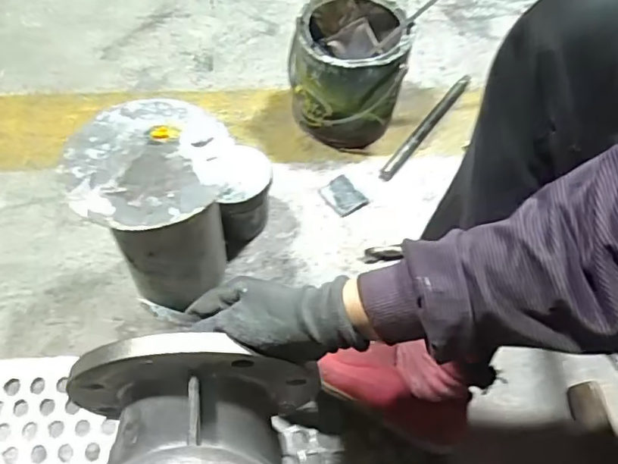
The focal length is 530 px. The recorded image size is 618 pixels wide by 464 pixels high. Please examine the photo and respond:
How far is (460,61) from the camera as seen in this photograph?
90.0 cm

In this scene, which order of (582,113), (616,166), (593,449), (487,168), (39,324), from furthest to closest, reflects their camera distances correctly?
(39,324) > (593,449) > (487,168) > (582,113) > (616,166)

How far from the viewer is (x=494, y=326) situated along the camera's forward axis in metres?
0.353

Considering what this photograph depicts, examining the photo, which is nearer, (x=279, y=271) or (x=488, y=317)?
(x=488, y=317)

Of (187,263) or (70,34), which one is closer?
(187,263)

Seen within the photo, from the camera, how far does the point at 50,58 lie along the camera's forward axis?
852mm

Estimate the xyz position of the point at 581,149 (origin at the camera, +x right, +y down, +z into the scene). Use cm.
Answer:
(17.8, -5.4, 34.7)

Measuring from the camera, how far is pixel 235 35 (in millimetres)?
912

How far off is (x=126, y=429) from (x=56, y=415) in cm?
18.8

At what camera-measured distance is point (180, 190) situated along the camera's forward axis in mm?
477

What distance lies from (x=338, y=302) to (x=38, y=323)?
16.52 inches

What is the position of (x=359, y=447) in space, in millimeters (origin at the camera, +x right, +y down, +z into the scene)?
(54, 230, 567)

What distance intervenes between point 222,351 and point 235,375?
4.8 centimetres

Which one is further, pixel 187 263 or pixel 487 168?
pixel 187 263

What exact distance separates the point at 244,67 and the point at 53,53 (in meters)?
0.306

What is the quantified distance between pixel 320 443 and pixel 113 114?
0.399 m

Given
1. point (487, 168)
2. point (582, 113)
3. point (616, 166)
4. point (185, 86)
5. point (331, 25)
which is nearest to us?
point (616, 166)

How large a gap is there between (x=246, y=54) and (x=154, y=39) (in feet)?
0.515

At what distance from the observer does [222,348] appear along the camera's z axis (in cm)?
39.2

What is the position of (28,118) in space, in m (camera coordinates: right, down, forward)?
(-0.417, -0.168, 0.788)

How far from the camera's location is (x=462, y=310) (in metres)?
0.346

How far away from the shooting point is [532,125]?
370mm

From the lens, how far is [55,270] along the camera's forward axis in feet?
2.165
